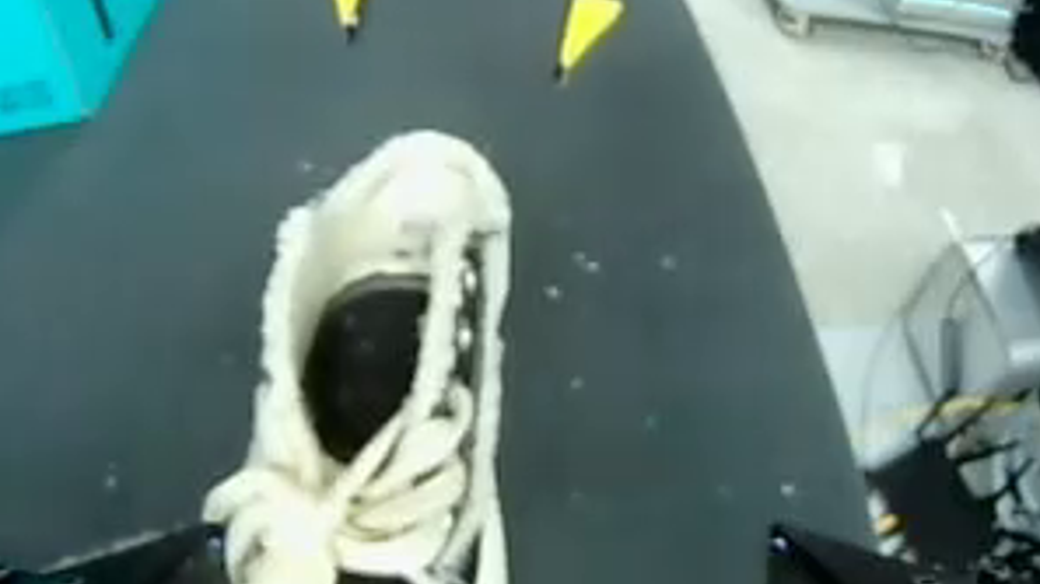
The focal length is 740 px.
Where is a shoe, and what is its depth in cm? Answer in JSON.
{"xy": [358, 522], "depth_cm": 19.9}
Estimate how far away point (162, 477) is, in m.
0.28
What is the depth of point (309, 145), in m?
0.41
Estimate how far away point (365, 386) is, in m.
0.23
